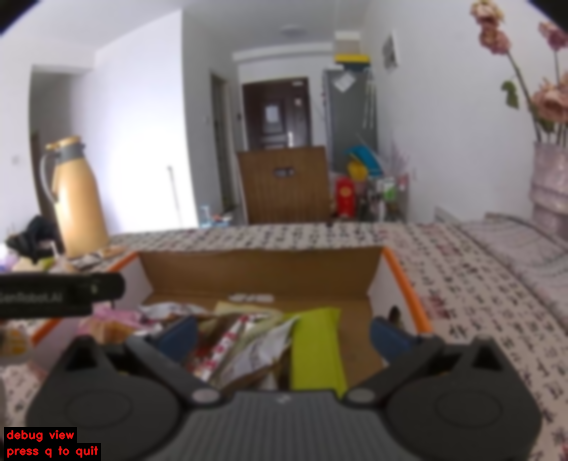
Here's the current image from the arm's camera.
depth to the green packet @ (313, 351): 7 inches.
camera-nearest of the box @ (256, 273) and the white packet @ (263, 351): The white packet.
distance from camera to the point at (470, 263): 14 inches.
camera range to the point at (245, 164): 42 inches.
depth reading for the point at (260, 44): 128 inches.
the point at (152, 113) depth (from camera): 89 inches.
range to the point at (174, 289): 14 inches.
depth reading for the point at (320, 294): 12 inches.
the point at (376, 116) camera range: 96 inches.
